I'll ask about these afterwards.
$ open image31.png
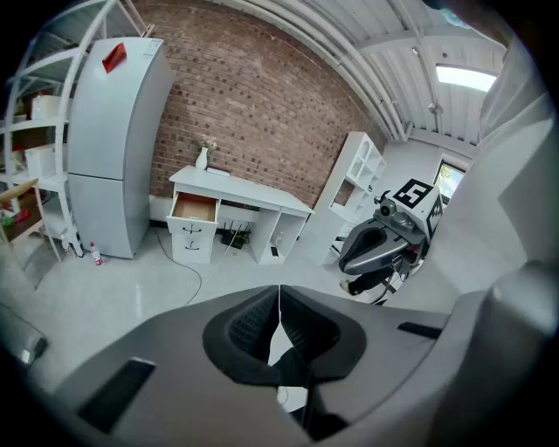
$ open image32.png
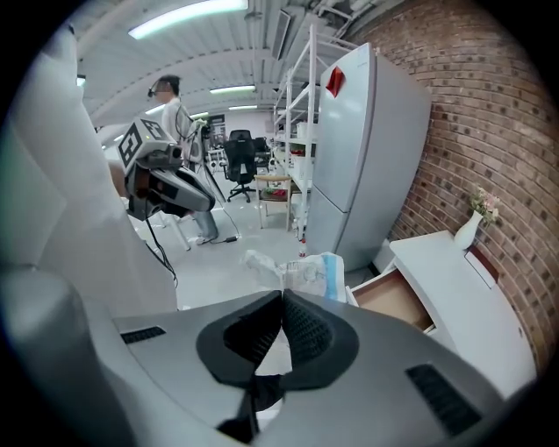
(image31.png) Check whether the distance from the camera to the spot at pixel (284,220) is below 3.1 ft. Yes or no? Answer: no
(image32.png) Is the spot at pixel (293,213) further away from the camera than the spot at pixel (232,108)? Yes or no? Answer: no
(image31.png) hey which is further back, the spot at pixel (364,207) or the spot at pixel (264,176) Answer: the spot at pixel (364,207)
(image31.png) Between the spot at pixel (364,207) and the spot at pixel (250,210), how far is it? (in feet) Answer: approximately 8 ft
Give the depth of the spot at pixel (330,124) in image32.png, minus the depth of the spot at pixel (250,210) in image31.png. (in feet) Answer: -3 ft
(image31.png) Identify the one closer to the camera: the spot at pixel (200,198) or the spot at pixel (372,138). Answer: the spot at pixel (200,198)
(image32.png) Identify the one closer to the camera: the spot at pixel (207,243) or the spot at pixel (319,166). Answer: the spot at pixel (319,166)
